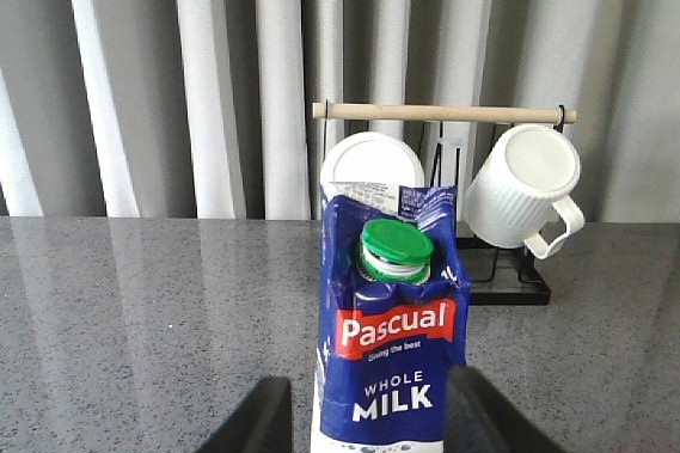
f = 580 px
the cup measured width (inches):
3.8
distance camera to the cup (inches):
19.3
